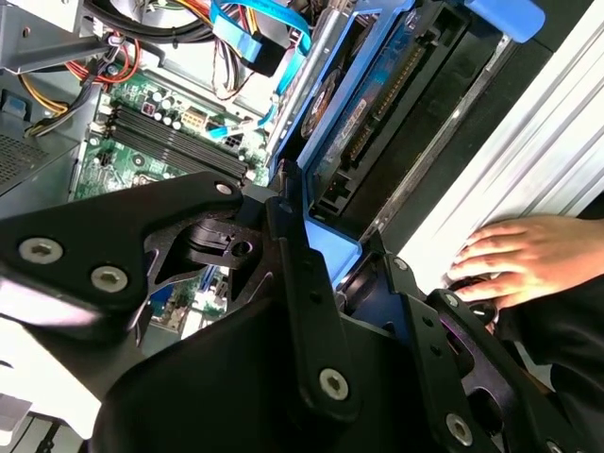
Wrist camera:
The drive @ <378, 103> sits 13 centimetres from the camera.
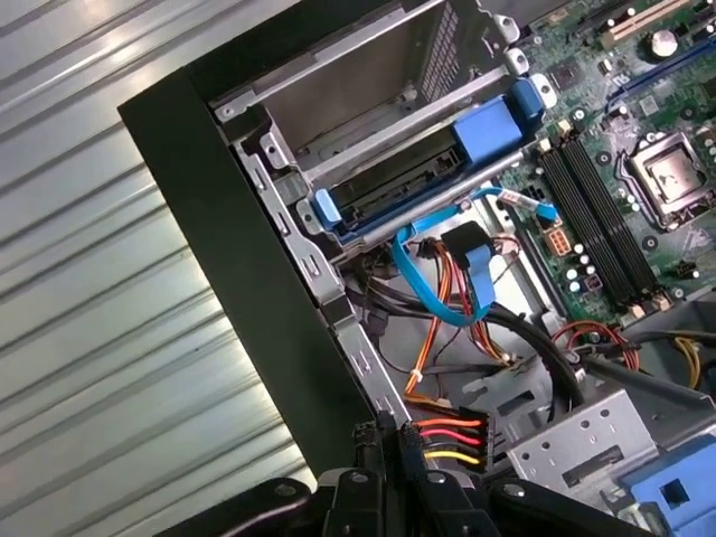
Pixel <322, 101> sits 29 centimetres from the camera.
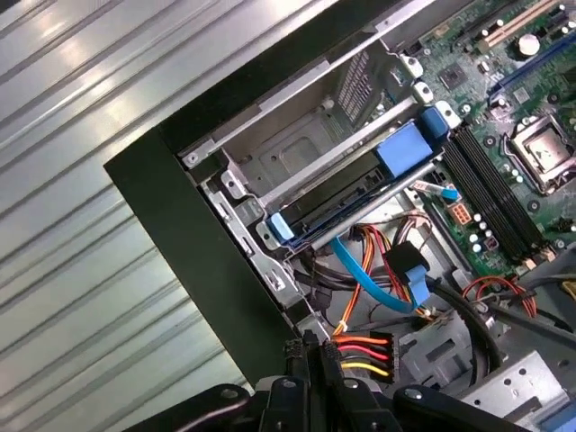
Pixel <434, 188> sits 30 centimetres from the camera.
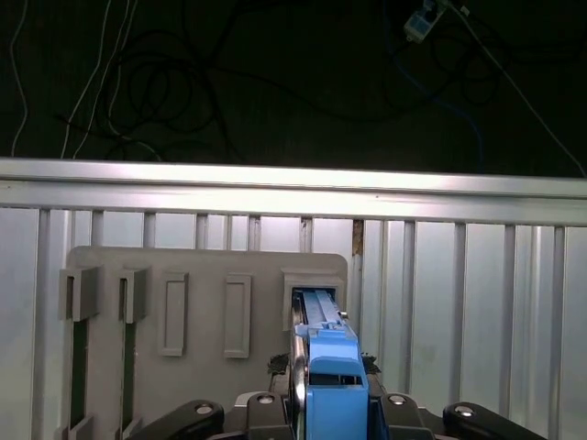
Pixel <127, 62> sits 110 centimetres from the camera.
